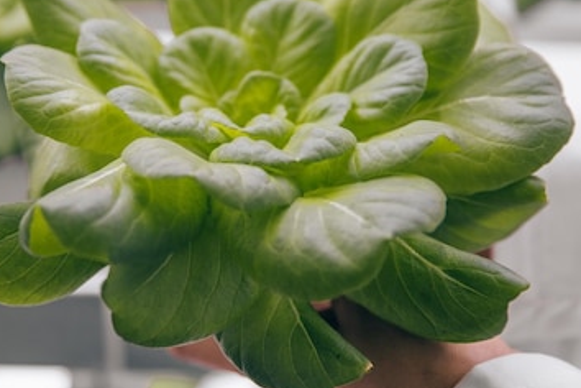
The veined leaf @ (340, 234) is how far from the camera? Roughly is fine. Tell me briefly. The camera sees the veined leaf @ (340, 234) at a depth of 75 cm.
